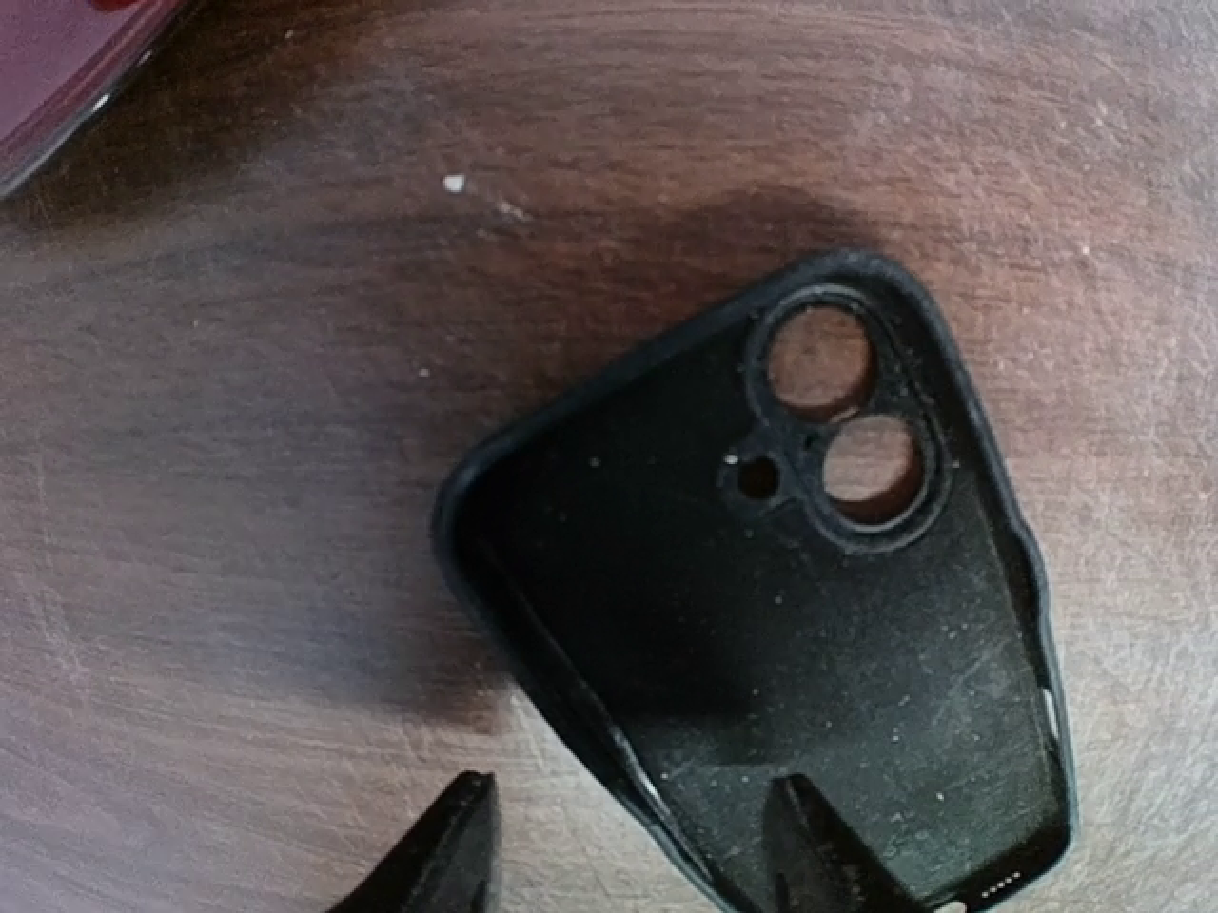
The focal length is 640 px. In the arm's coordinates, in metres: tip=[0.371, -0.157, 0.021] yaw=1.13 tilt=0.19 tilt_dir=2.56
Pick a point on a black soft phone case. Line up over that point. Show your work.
Black soft phone case: at (733, 651)
Going straight down, the gripper lands at: (631, 764)
Error right in the image: about 0.016 m
Error up in the image: about 0.023 m
Image right, in the arm's axes = (cos(yaw), sin(yaw)) = (cos(1.13), sin(1.13)) = (0.427, 0.904)
Image up, in the arm's axes = (-sin(yaw), cos(yaw)) = (-0.904, 0.427)
Move = error right * image right + error up * image up = 0.016 * (0.427, 0.904) + 0.023 * (-0.904, 0.427) = (-0.014, 0.024) m
Goal = tip + move = (0.371, -0.157) + (-0.014, 0.024) = (0.357, -0.133) m
Length of the move = sqrt((-0.014)^2 + 0.024^2) = 0.028 m
Lined up before moving (within 0.02 m)? 0.028 >= 0.02, so no
